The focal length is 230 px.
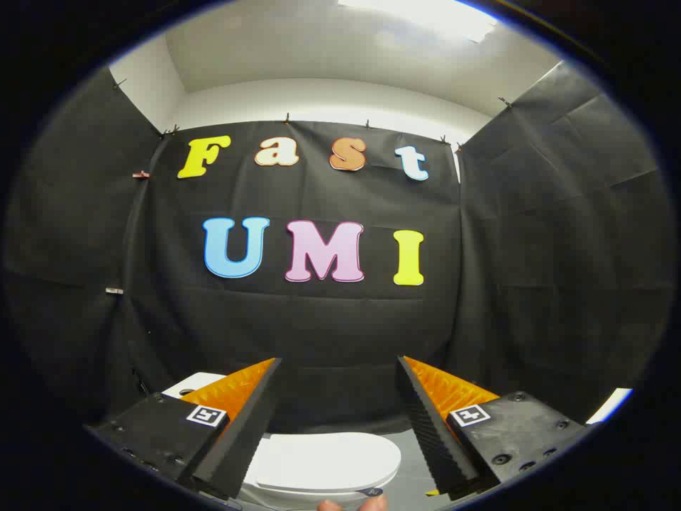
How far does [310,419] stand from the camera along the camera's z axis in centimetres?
86.9

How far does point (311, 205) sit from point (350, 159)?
403mm

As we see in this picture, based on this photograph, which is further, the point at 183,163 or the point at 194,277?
the point at 183,163

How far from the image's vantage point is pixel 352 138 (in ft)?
4.011

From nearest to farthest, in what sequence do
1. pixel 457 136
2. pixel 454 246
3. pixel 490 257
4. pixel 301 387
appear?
pixel 301 387 → pixel 490 257 → pixel 454 246 → pixel 457 136

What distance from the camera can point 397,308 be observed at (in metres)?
1.048

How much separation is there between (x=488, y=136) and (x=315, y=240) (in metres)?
1.269

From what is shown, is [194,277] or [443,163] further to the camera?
[443,163]

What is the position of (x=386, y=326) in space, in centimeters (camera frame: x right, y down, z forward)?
(21.6, 37.5, 102.0)

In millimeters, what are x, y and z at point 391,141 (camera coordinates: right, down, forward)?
(315, -819, 1265)

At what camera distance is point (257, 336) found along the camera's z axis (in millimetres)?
899

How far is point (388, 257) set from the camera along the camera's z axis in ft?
3.595

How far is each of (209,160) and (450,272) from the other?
4.922 ft

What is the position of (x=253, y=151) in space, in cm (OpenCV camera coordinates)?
(-47.8, -66.1, 110.0)

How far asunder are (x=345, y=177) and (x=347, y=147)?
9.89 inches

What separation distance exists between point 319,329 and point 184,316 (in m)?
0.634

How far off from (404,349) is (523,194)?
3.470ft

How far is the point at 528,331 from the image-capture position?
703 millimetres

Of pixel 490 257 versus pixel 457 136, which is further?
pixel 457 136

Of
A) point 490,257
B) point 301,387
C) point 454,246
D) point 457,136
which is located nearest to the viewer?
point 301,387

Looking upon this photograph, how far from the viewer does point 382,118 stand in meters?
1.321

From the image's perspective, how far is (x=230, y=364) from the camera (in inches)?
33.53

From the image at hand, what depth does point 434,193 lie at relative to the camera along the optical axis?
4.041 ft
